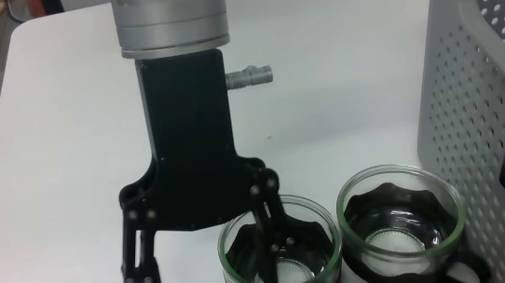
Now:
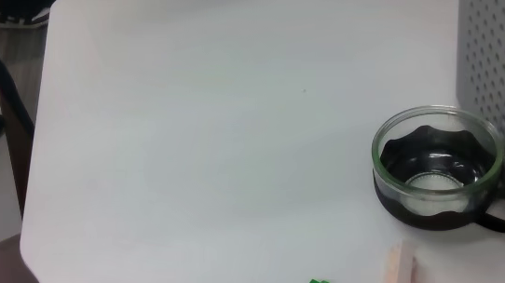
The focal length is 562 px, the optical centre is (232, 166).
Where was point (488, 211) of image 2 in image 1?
[448, 273]
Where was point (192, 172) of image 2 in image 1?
hidden
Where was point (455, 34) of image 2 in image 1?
[417, 89]
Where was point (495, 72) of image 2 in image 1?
[458, 136]
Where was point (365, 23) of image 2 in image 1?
[331, 72]
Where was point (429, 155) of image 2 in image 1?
[391, 212]
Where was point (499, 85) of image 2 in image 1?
[462, 149]
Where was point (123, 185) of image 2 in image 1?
[79, 227]
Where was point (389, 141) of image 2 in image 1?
[354, 196]
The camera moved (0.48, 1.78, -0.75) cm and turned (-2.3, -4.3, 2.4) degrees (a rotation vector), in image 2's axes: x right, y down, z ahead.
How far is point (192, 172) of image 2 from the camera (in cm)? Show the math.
In image 1: hidden, so can't triangulate
Estimated depth ≈ 45.1 cm
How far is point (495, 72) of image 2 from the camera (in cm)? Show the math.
In image 1: (458, 136)
Lens distortion: small
With the camera's turn undone = (458, 136) rotated by (2.3, 4.3, -2.4) degrees = (507, 101)
Disparity in y = 101 - 72 = 29 px
Pixels from centre = 101 - 166 = -65 px
Depth = (focal length · move down - pixels from centre · move ahead) / disparity = (562 · 1.78 - (-65) · (-0.75)) / 29 = (1000.36 - 48.75) / 29 = 951.61 / 29 = 32.8 cm
